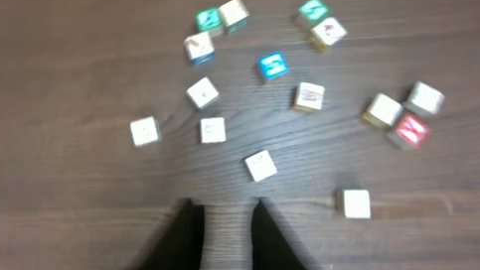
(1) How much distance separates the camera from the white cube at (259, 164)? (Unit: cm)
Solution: about 39.9 cm
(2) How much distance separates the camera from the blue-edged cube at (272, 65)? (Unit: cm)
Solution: about 42.1 cm
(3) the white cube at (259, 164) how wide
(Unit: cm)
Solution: about 3.1 cm
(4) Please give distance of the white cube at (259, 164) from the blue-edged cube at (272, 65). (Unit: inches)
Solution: about 5.1 in
